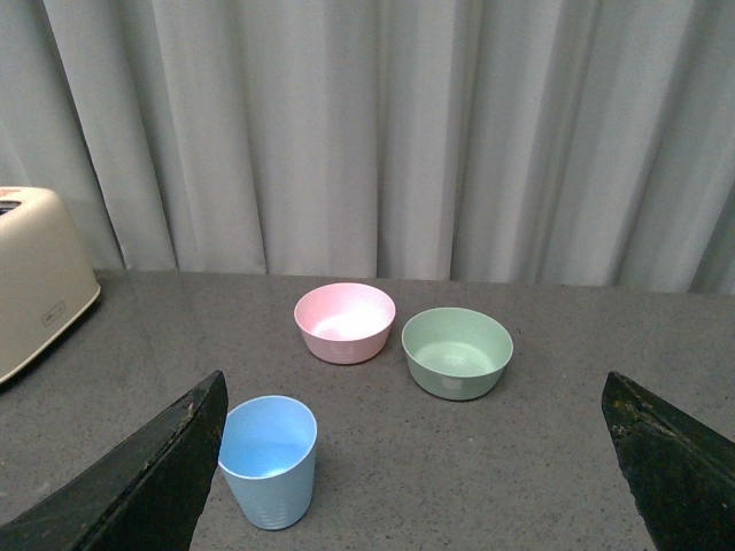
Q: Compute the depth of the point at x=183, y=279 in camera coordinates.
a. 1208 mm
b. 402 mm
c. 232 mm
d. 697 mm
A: d
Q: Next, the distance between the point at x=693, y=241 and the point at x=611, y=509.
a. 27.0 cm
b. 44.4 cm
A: b
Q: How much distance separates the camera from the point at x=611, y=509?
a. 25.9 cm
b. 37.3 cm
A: b
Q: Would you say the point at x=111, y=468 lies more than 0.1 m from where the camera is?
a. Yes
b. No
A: b
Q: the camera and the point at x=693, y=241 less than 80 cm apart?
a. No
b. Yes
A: b
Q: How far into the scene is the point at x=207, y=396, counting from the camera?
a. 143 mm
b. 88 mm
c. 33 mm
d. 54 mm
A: b
